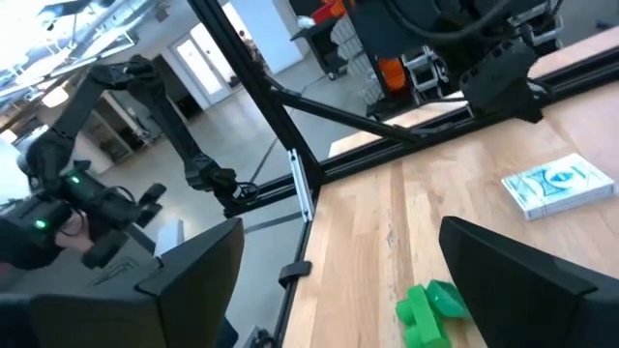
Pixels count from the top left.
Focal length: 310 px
- Does the spot at pixel column 176, row 231 lie beyond 47 cm of the camera? (Y/N)
- Y
- Report the depth value at the spot at pixel column 543, row 39.
- I'd estimate 181.5 cm.
- What's the depth to the spot at pixel column 337, row 241?
- Roughly 52.3 cm.
- In this picture, how far from the camera is the spot at pixel column 102, row 21?
- About 457.6 cm from the camera.
- please estimate depth for the spot at pixel column 589, row 133
- That's 42.8 cm.
- Please identify which of the spot at pixel column 578, row 128 and the spot at pixel column 262, row 22 is nearest the camera.
- The nearer one is the spot at pixel column 578, row 128.
